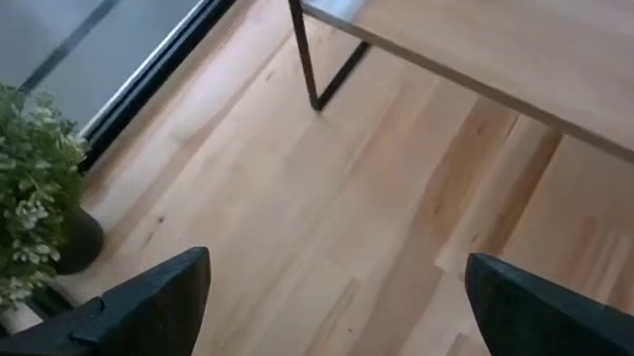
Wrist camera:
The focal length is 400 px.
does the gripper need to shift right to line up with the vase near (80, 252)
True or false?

false

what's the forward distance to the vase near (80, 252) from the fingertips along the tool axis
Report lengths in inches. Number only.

9.4

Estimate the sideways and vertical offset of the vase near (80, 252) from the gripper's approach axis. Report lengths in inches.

left 9.0 and down 4.6

